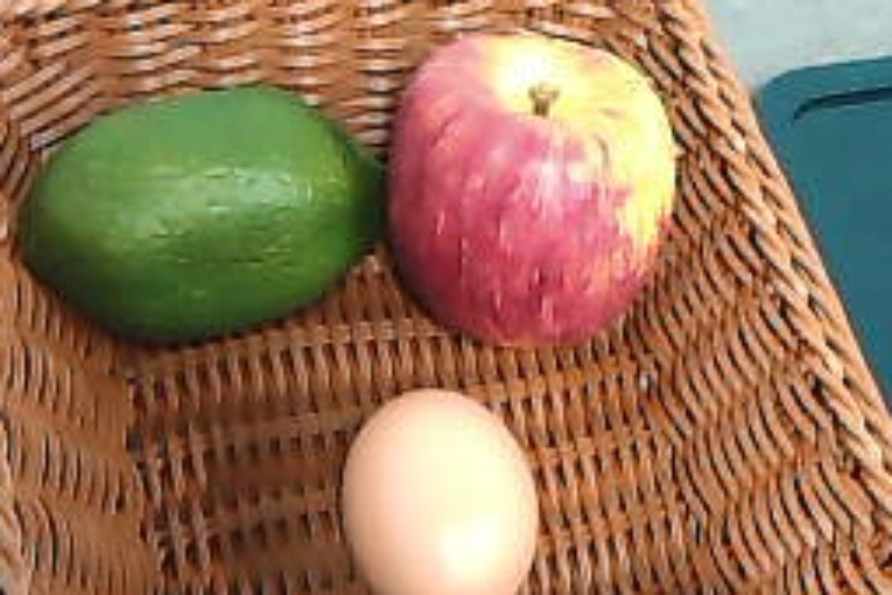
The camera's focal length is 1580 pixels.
width (the round red-yellow apple at (529, 187)): 67 mm
the egg depth estimate: 346 mm
